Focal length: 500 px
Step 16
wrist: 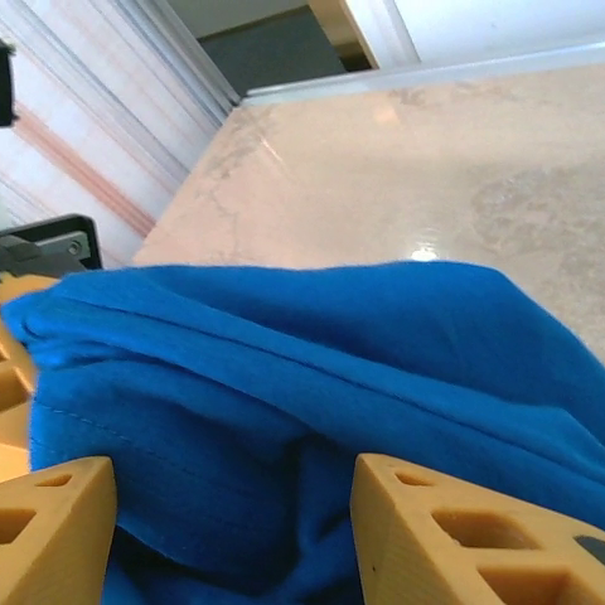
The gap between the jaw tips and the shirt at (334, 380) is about 2.7 centimeters.
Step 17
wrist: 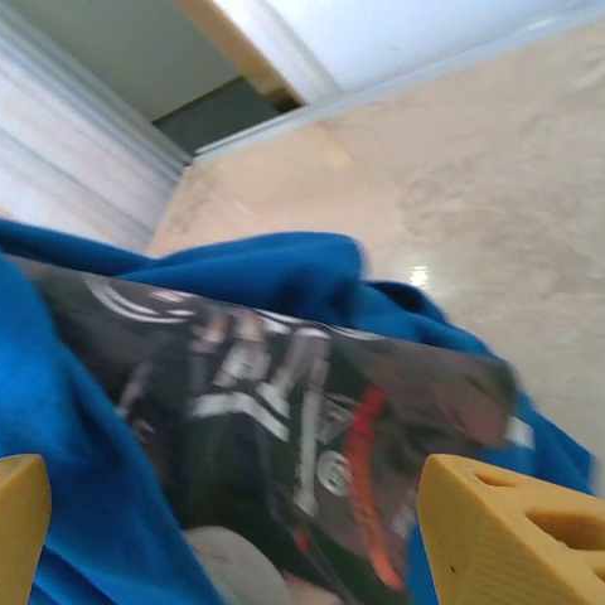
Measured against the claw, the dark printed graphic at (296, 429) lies right.
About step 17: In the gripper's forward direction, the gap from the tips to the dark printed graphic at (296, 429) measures 3.3 centimeters.
